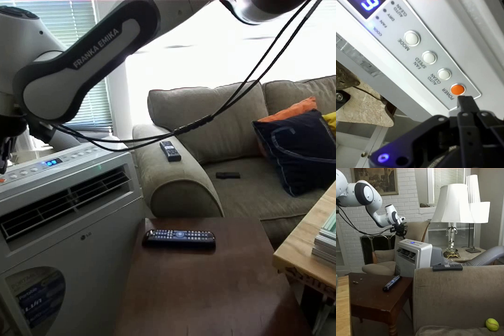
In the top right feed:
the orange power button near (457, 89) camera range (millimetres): 198
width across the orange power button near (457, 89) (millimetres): 17
